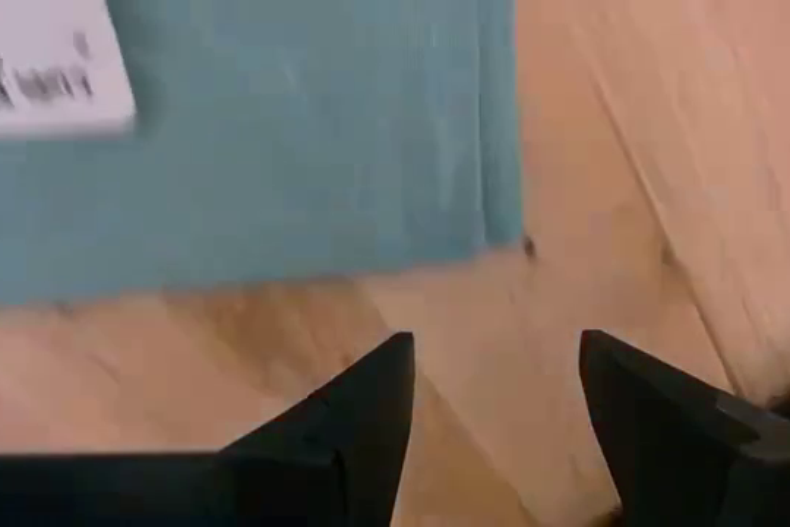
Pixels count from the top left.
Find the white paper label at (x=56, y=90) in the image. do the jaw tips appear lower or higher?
Lower

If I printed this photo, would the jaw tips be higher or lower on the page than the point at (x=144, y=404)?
Higher

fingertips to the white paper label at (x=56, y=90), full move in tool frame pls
Left: 96 millimeters, then up: 56 millimeters, then forward: 13 millimeters

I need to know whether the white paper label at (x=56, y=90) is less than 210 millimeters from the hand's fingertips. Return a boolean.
True

